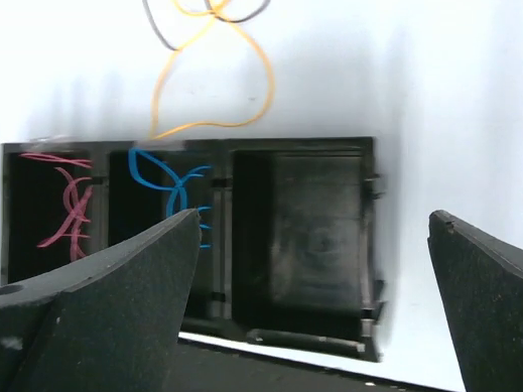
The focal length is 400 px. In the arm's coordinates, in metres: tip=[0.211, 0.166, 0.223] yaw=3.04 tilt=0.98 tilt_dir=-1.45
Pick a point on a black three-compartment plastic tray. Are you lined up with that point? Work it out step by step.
Black three-compartment plastic tray: at (285, 274)
Going straight down, the gripper lands at: (377, 207)
Gap right in the picture ≈ -0.100 m
Gap up in the picture ≈ -0.065 m
Picture right, in the arm's axes = (cos(yaw), sin(yaw)) = (cos(3.04), sin(3.04)) = (-0.995, 0.101)
Picture up, in the arm's axes = (-sin(yaw), cos(yaw)) = (-0.101, -0.995)
Move = gap right · picture right + gap up · picture up = -0.100 · (-0.995, 0.101) + (-0.065) · (-0.101, -0.995) = (0.106, 0.055) m
Target = tip + move = (0.211, 0.166) + (0.106, 0.055) = (0.317, 0.221) m
Length of the move = √(0.106² + 0.055²) = 0.119 m
Lined up (within 0.02 m)? 0.119 ≥ 0.02, so no
